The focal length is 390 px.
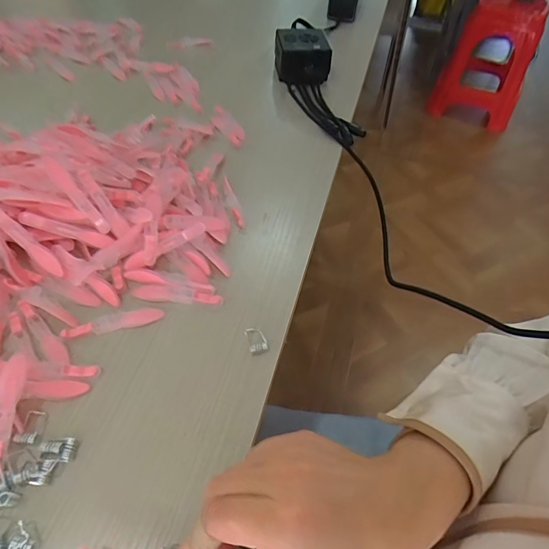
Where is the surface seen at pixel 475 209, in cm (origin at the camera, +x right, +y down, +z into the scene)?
(75.9, -24.4, 148.8)

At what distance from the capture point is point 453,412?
0.270 meters

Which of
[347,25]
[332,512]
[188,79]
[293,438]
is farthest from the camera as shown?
[347,25]

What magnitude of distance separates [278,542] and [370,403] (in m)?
0.937

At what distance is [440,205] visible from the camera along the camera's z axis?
1.462 meters

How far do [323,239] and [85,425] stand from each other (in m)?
1.133

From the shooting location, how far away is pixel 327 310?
123.9 cm

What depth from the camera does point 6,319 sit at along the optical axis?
32.1 cm

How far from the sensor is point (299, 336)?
1.190 m

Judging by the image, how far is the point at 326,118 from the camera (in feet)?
1.722

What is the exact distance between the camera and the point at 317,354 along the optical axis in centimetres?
115.9

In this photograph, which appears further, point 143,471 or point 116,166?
point 116,166

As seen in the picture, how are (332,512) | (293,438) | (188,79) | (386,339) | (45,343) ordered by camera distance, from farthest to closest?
(386,339), (188,79), (45,343), (293,438), (332,512)

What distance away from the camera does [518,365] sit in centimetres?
29.2

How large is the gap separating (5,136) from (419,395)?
53.3cm

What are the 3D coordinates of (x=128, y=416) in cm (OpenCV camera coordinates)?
(-10.5, 10.2, 28.3)

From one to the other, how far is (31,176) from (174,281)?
0.159 m

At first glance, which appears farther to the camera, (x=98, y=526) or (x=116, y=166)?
(x=116, y=166)

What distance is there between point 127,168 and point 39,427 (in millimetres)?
250

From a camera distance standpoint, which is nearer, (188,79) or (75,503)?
(75,503)

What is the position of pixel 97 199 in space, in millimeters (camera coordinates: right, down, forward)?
(-161, -68, 359)

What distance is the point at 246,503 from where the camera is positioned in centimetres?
20.1

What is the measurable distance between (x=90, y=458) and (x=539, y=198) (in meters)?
1.748
